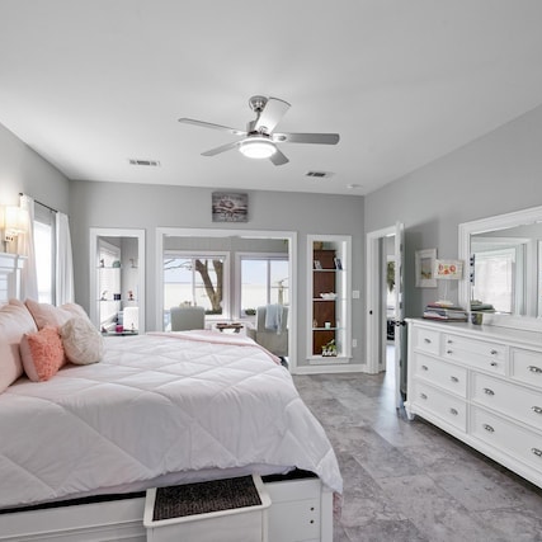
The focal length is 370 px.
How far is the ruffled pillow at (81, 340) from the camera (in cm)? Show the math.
Edges: (79, 316), (79, 365)
True size ~ 29.7 cm
Size in the image = 365 - 316 = 49 px
Depth = focal length * true size / size in the image = 370 * 29.7 / 49 = 224.3 cm
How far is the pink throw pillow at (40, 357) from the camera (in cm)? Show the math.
Edges: (35, 331), (48, 380)
True size ~ 26.0 cm
Size in the image = sqrt((48 - 35)**2 + (380 - 331)**2) = 51 px
Depth = focal length * true size / size in the image = 370 * 26.0 / 51 = 188.6 cm
